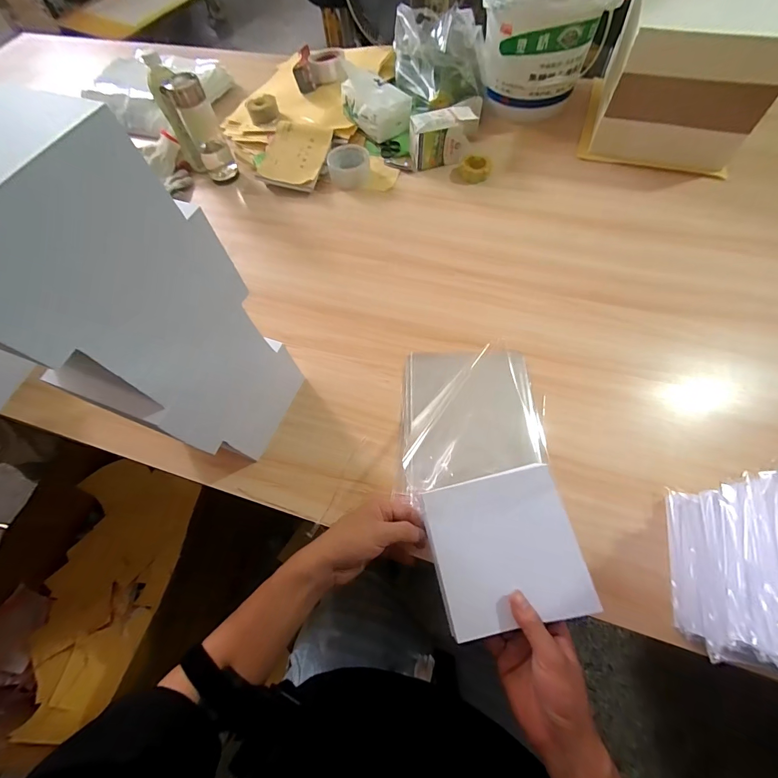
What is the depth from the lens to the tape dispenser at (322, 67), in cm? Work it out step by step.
Opposite edges: (292, 71), (344, 71)
Real span parallel to the image plane ≈ 13.8 cm
Span in pixels = 344 - 292 = 52 px
Focal length ≈ 370 px
Depth = focal length * real span / span in pixels = 370 * 13.8 / 52 = 98.2 cm
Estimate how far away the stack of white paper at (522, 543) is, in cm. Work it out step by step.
Opposite edges: (505, 471), (543, 622)
Real span parallel to the image plane ≈ 16.9 cm
Span in pixels = sqrt((543 - 505)^2 + (622 - 471)^2) = 156 px
Depth = focal length * real span / span in pixels = 370 * 16.9 / 156 = 40.1 cm
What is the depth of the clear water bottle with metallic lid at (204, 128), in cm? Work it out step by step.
Opposite edges: (174, 74), (230, 182)
Real span parallel to the image plane ≈ 25.9 cm
Span in pixels = sqrt((230 - 174)^2 + (182 - 74)^2) = 122 px
Depth = focal length * real span / span in pixels = 370 * 25.9 / 122 = 78.5 cm
